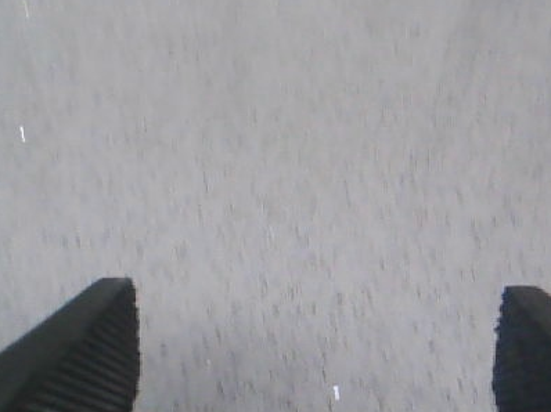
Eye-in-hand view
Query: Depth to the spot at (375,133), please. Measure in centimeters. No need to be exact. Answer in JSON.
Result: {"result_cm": 38}
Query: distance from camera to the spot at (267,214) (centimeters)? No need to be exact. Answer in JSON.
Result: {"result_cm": 34}
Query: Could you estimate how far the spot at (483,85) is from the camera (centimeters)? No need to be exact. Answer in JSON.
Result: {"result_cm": 41}
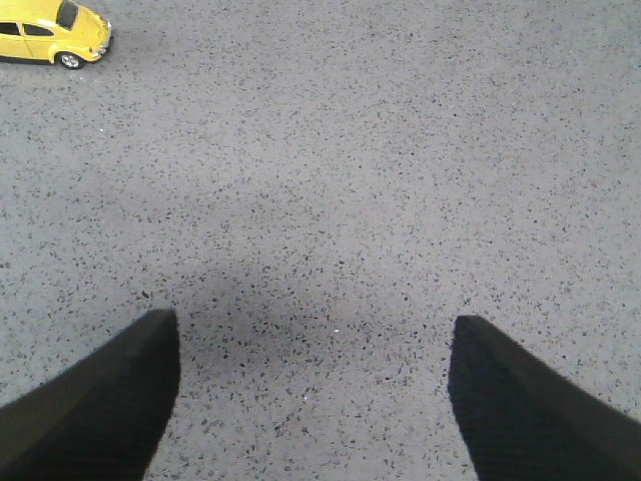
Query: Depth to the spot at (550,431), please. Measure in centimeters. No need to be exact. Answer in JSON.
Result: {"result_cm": 7}
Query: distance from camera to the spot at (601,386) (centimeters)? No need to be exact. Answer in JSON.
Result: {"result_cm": 29}
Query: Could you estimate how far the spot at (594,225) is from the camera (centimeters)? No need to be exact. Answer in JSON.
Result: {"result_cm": 34}
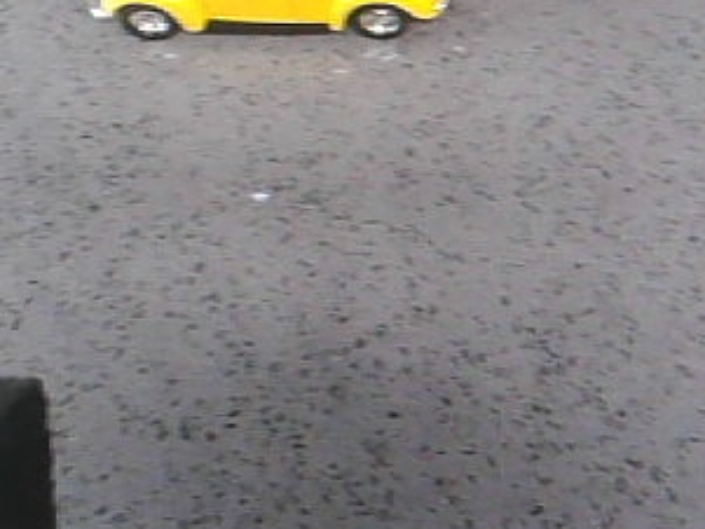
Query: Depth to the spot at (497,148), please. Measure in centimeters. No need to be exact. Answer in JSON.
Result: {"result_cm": 32}
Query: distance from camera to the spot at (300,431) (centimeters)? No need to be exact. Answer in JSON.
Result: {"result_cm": 28}
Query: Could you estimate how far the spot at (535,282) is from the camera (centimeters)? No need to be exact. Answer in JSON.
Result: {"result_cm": 30}
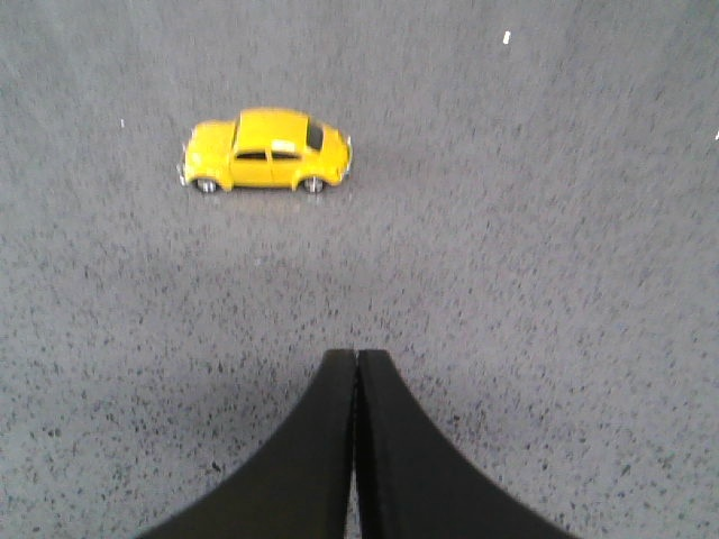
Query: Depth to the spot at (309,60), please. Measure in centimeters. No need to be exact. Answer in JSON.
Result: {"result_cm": 42}
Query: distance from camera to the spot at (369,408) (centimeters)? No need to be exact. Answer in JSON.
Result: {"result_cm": 9}
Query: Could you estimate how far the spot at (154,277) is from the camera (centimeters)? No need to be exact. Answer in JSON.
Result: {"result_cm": 32}
